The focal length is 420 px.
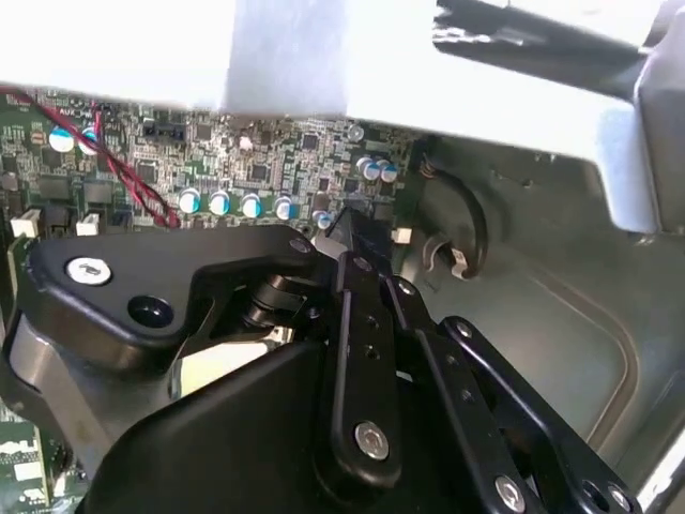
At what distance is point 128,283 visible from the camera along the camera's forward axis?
0.070 m

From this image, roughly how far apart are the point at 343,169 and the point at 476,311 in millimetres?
88

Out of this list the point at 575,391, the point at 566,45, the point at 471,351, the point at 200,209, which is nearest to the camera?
the point at 566,45

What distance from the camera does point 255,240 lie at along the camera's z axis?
0.102 metres

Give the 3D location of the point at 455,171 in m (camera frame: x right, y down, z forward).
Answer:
(0.050, -0.037, 0.186)

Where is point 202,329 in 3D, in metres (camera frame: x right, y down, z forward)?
(-0.031, 0.016, 0.093)

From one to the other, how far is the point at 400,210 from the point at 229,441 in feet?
0.561

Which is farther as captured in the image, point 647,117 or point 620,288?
point 620,288

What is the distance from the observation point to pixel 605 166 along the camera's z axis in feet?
0.228

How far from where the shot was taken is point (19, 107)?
0.152 m

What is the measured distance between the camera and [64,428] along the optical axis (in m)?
0.067

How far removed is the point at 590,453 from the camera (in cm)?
8.9

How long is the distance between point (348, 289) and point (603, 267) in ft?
0.248

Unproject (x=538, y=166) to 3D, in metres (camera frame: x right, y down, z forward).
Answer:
(0.066, -0.030, 0.141)

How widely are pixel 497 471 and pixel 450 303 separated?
0.443 ft

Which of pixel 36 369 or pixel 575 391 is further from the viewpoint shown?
pixel 575 391

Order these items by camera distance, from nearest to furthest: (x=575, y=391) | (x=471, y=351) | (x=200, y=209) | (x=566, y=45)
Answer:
(x=566, y=45) → (x=471, y=351) → (x=575, y=391) → (x=200, y=209)

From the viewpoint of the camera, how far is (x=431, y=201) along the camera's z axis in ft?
0.683

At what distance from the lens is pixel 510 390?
100 mm

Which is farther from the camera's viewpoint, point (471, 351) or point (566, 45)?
point (471, 351)

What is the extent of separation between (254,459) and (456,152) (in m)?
0.158

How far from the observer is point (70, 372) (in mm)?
64
